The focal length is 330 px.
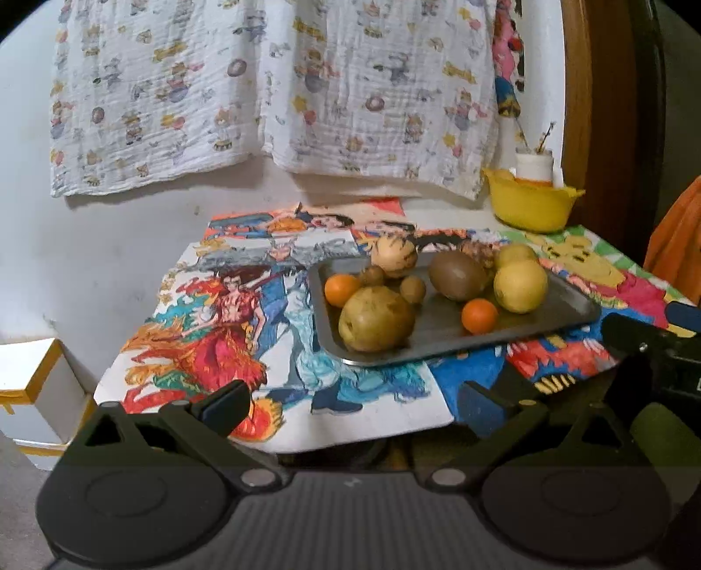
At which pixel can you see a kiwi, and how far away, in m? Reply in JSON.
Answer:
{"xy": [458, 275], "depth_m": 0.312}

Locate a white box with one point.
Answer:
(35, 395)

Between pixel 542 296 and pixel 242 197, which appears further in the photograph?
pixel 242 197

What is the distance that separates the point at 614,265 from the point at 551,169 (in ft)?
0.720

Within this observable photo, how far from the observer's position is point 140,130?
0.459 meters

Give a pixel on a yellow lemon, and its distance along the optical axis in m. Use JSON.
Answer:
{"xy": [520, 286], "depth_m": 0.285}

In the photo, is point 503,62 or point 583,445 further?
point 503,62

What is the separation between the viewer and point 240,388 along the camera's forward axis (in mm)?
124

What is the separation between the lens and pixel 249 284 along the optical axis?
345mm

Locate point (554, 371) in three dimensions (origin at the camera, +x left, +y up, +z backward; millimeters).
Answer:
(-168, -56, -229)

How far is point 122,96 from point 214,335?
553mm

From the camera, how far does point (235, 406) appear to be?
119mm

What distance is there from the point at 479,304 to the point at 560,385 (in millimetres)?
101

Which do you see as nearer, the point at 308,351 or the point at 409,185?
the point at 308,351

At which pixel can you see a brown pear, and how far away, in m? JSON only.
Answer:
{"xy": [377, 319], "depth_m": 0.227}

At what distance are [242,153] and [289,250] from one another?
235mm

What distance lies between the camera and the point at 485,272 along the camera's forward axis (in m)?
0.321

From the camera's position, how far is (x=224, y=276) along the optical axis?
0.354 meters

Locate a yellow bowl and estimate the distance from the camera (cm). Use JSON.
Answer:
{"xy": [530, 206], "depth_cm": 51.8}

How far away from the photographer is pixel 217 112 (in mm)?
468

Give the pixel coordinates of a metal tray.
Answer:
(565,314)

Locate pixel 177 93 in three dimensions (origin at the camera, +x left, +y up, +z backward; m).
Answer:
(0.330, 0.394, -0.445)

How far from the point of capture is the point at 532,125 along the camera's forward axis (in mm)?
600
